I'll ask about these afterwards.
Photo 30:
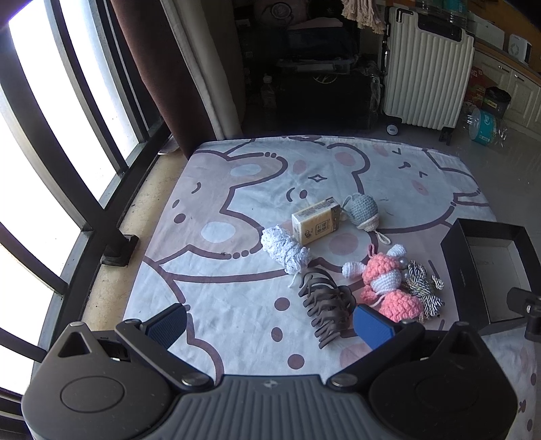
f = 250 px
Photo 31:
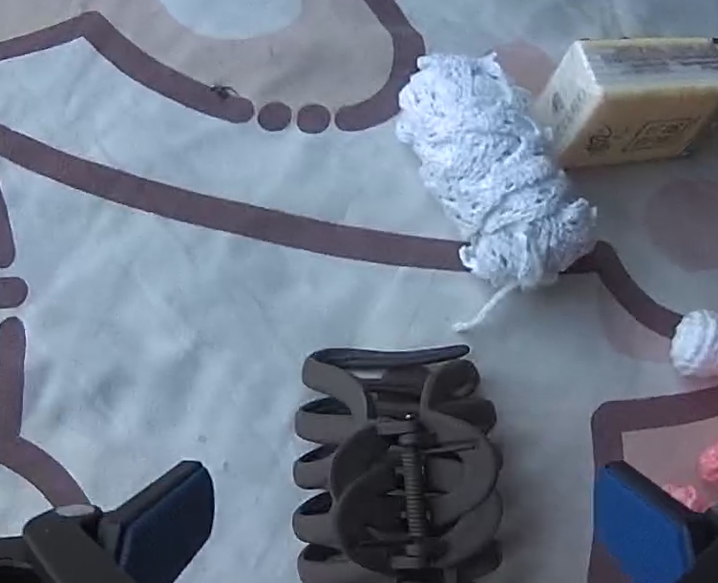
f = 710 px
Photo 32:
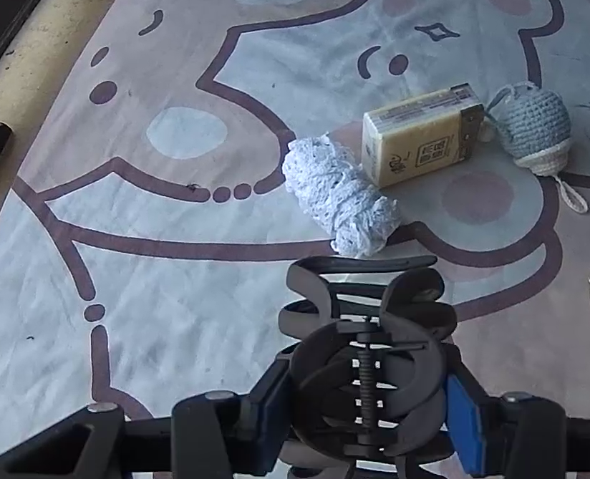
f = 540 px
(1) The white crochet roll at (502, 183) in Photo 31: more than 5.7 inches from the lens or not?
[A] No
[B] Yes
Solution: B
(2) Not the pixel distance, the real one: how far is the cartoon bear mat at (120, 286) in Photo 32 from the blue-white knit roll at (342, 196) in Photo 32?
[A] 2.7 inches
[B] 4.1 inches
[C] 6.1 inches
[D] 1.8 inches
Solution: C
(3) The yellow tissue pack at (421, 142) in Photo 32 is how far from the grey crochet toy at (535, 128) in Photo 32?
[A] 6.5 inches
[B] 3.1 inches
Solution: B
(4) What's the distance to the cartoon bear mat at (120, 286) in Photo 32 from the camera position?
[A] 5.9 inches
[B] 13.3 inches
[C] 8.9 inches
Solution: B
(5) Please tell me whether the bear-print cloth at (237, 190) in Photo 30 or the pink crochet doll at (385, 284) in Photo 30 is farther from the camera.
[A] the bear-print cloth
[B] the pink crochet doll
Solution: A
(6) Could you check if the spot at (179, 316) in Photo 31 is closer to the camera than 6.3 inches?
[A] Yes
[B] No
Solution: B
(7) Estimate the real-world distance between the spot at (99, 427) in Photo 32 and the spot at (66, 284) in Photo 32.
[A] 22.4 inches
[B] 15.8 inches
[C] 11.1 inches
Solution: C
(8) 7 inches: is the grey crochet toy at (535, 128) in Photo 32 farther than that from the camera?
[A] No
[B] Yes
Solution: B
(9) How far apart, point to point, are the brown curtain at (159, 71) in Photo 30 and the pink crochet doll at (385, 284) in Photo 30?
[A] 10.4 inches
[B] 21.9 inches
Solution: B
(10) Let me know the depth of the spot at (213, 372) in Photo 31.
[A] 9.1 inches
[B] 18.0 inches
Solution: A
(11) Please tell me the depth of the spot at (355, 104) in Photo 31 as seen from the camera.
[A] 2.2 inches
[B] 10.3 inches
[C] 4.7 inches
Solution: B
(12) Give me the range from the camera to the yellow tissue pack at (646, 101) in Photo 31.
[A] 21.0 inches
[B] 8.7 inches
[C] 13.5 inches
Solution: B
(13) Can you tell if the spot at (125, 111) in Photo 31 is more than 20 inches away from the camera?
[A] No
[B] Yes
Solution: A
